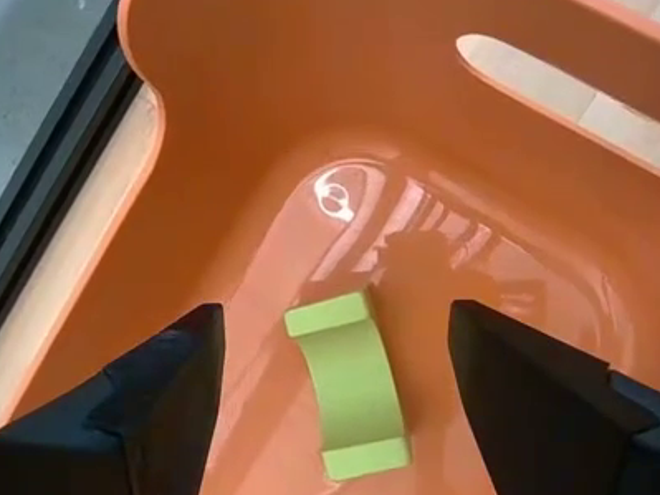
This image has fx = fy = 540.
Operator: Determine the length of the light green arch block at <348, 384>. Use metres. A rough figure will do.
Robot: Around 0.06 m.
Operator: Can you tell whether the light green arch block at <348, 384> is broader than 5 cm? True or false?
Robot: False.
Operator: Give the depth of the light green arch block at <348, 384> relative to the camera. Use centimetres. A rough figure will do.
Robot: Around 19 cm.
